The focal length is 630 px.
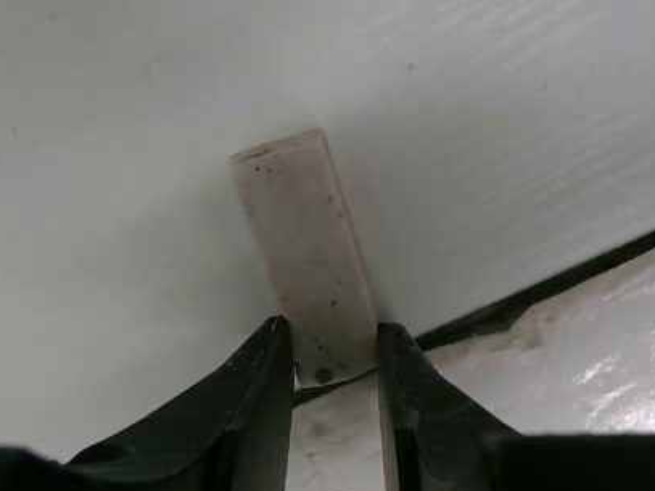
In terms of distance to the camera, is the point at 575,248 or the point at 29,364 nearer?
the point at 575,248

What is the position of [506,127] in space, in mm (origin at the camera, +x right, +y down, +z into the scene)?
(37, -24, 128)

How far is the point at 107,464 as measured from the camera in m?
0.068

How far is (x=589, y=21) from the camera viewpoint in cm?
11.9

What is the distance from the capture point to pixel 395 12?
0.398ft

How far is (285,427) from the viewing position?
0.431 ft

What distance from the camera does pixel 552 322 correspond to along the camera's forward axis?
14.1 cm

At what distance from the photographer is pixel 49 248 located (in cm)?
14.8

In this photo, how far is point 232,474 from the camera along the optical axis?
79mm

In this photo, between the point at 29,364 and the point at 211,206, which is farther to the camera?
the point at 29,364

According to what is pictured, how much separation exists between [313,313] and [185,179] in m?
0.040

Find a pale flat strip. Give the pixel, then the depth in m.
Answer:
(303,232), 0.135 m

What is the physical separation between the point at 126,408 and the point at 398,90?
10.5 centimetres

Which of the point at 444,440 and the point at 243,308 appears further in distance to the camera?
the point at 243,308

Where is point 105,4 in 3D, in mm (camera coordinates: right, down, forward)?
(-43, -47, 126)

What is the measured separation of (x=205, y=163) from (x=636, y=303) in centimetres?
10.0

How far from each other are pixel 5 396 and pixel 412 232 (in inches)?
4.48

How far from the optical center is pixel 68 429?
168 millimetres
